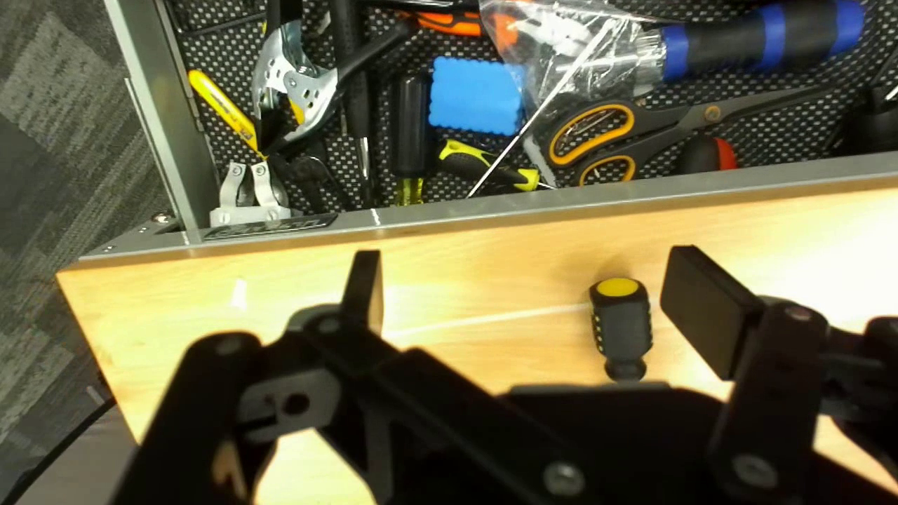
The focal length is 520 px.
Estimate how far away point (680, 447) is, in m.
0.081
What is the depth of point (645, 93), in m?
0.377
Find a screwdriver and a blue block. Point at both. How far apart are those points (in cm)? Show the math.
Screwdriver: at (621, 325), depth ≈ 28.5 cm
Blue block: at (476, 95), depth ≈ 36.7 cm
Difference in the image plane ≈ 17.1 cm
Depth difference = 36.7 − 28.5 = 8.2 cm
Total distance = √(difference in the image plane² + depth difference²) = √(17.1² + 8.2²) = 19.0 cm
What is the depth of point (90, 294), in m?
0.366
